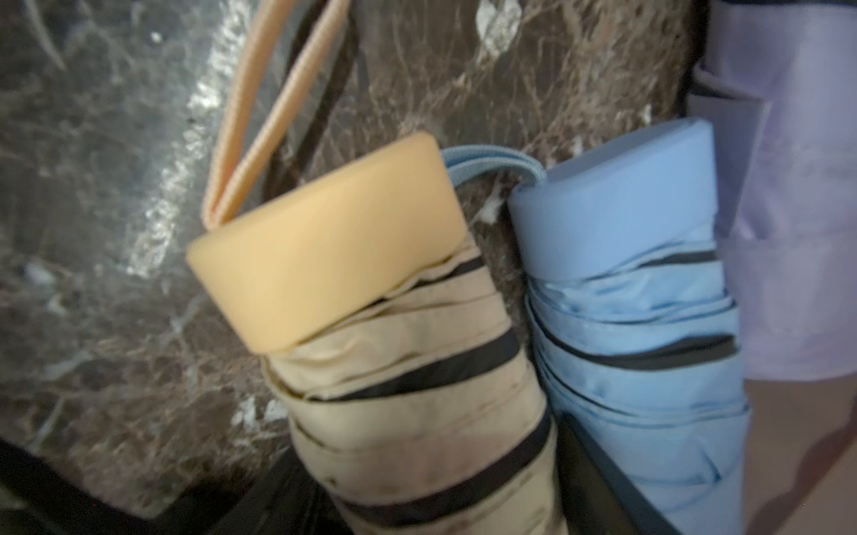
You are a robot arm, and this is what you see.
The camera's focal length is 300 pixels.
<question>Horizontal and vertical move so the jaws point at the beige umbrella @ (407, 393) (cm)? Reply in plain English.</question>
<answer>0.8 cm to the left and 4.2 cm up to line up with the beige umbrella @ (407, 393).</answer>
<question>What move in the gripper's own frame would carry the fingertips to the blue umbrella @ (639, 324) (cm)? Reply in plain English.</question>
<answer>5.1 cm to the right, 4.1 cm up and 0.3 cm forward, relative to the hand.</answer>
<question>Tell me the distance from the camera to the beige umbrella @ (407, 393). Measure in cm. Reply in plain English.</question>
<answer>The camera is 5.7 cm from the beige umbrella @ (407, 393).</answer>
